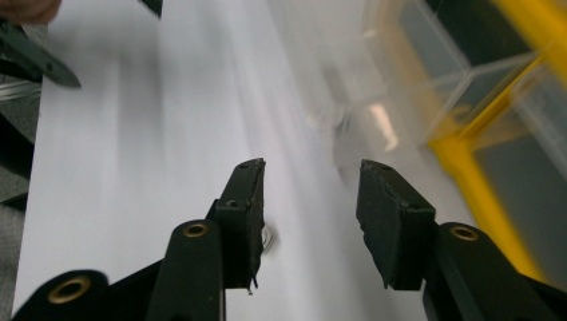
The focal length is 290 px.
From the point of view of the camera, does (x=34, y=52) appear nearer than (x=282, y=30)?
Yes

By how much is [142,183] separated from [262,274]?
0.12 meters

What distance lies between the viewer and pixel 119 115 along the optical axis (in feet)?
0.87

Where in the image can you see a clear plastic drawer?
[401, 86]

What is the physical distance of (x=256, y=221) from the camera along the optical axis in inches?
3.10

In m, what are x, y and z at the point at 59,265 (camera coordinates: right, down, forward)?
(-0.166, 0.078, 0.214)

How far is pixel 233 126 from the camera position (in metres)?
0.25

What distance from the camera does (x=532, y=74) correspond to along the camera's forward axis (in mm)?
138

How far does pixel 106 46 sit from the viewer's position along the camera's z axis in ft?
1.00

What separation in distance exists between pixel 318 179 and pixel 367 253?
0.06 meters

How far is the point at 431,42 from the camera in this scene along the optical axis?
168 millimetres

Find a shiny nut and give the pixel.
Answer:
[268,240]

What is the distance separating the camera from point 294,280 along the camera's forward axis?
20.0 centimetres

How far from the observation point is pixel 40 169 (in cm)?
24.8

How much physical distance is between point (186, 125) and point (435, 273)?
0.23 metres

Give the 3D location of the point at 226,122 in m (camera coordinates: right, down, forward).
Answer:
(-0.050, -0.033, 0.257)

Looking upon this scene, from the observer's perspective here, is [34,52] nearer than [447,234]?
No

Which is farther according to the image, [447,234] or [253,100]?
[253,100]

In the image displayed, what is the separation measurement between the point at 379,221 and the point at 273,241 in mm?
141
